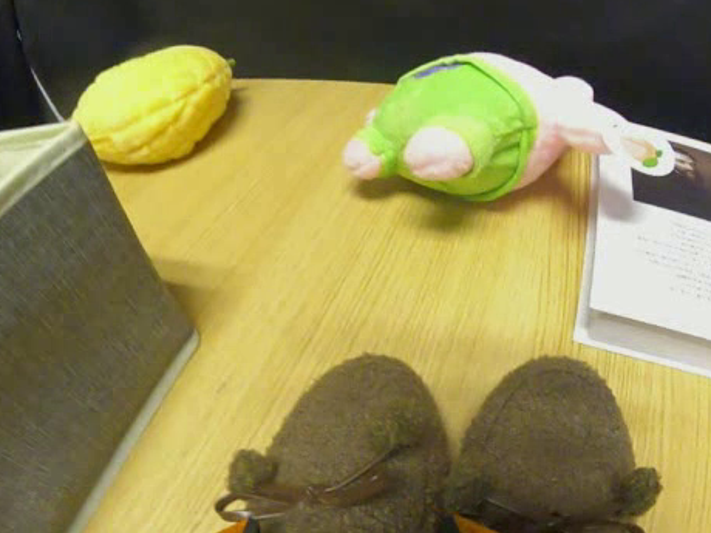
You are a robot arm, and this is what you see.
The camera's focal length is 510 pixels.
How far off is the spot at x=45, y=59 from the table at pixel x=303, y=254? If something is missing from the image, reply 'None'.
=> 886 mm
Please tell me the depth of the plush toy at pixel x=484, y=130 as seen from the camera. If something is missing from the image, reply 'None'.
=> 278 mm
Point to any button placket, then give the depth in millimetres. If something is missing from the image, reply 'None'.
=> None
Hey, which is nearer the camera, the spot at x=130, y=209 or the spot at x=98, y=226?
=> The spot at x=98, y=226
